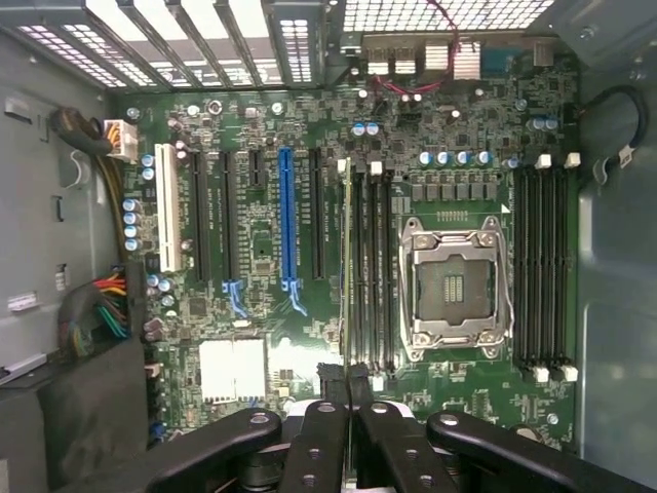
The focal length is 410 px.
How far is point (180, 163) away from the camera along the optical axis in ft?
0.922

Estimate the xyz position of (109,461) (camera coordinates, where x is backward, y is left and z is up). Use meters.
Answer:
(-0.222, 0.121, -0.117)

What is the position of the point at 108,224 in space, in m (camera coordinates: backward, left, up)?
(-0.274, 0.150, 0.018)

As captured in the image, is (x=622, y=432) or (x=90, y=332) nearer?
(x=90, y=332)

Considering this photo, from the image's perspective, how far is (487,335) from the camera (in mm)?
287

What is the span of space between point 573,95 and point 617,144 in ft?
0.183

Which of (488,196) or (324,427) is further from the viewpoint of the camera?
(488,196)

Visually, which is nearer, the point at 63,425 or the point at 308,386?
the point at 63,425

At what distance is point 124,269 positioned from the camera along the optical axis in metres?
0.264

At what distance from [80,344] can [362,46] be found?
0.243 meters

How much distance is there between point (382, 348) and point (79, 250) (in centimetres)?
20.8

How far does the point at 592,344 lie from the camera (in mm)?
278

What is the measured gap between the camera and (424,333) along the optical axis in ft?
0.943

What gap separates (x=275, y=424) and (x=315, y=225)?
194mm

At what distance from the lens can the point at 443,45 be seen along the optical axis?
0.823 ft

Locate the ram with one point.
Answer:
(346, 267)

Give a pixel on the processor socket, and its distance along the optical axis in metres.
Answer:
(454,282), 0.286 metres

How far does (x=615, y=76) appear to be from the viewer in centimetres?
24.5

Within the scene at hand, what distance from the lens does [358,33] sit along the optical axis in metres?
0.242
